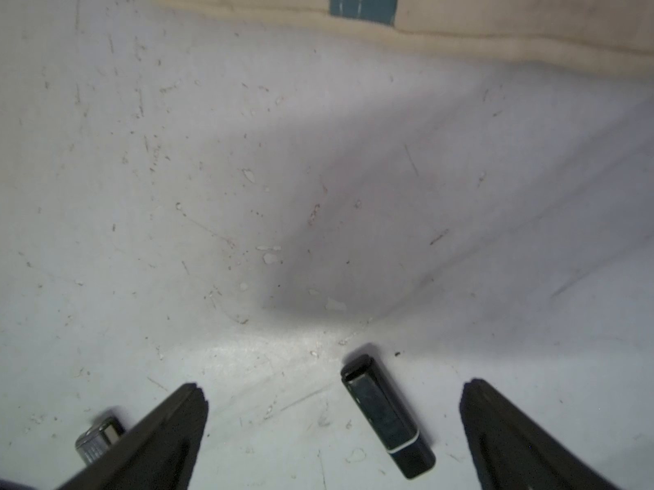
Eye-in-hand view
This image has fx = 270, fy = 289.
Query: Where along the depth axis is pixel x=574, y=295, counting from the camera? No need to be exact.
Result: The depth is 0.12 metres.
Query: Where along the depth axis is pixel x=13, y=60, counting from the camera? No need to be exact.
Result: The depth is 0.12 metres.
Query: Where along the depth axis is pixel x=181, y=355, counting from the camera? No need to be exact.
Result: The depth is 0.14 metres.
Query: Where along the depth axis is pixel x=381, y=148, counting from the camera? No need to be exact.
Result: The depth is 0.11 metres.
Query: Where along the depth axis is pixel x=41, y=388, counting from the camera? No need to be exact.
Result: The depth is 0.15 metres.
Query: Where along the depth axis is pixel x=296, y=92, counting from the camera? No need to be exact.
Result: The depth is 0.11 metres.
